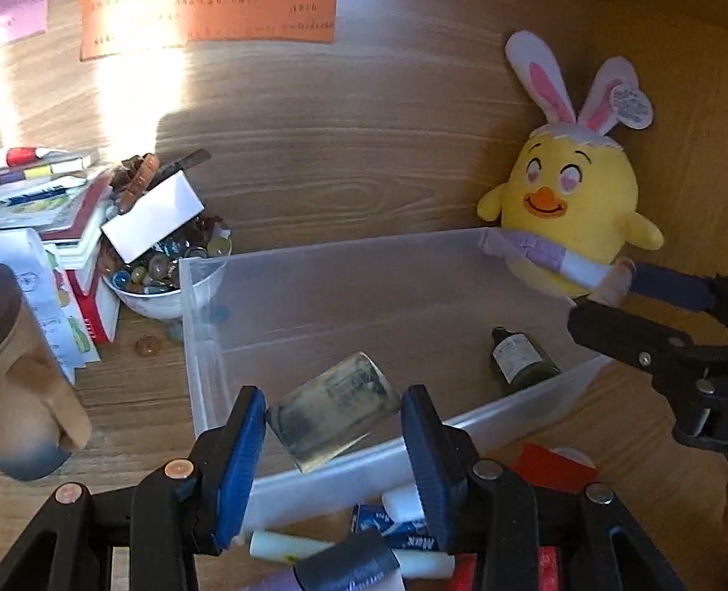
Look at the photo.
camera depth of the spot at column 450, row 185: 0.410 m
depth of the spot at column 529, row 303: 0.296 m
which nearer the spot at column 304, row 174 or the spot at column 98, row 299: the spot at column 98, row 299
